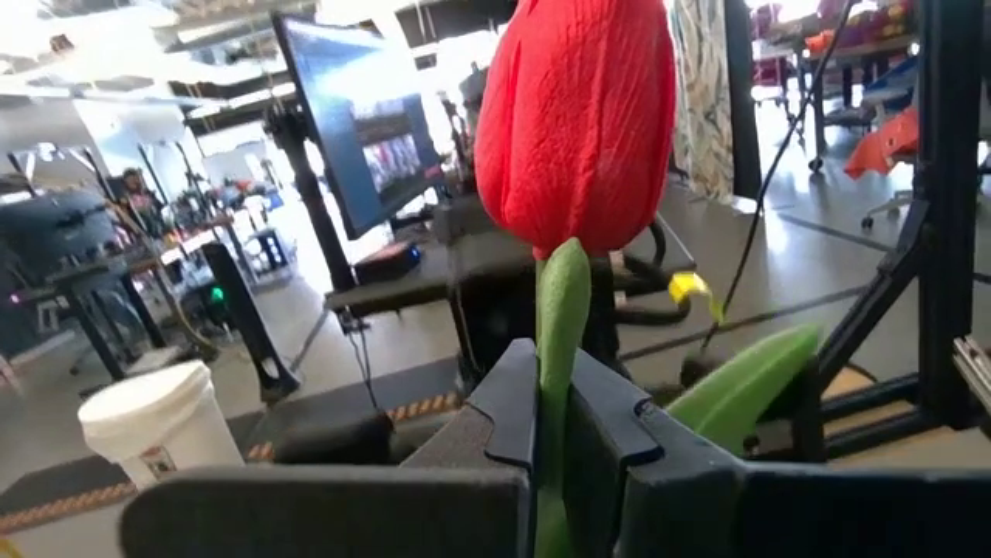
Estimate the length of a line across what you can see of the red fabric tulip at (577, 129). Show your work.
Physical span ≈ 3.6 cm
Endpoints: (479, 129), (672, 129)
Apparent span = 672 − 479 = 193 px
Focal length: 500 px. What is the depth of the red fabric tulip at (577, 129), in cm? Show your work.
Distance from the camera = focal length × physical span / apparent span = 500 × 3.6 / 193 = 9.3 cm
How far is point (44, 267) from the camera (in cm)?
316.6
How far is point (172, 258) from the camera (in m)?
3.852
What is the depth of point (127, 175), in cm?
405.3
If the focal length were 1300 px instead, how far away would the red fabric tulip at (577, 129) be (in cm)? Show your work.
Distance from the camera = focal length × physical span / apparent span = 1300 × 3.6 / 193 = 24.2 cm
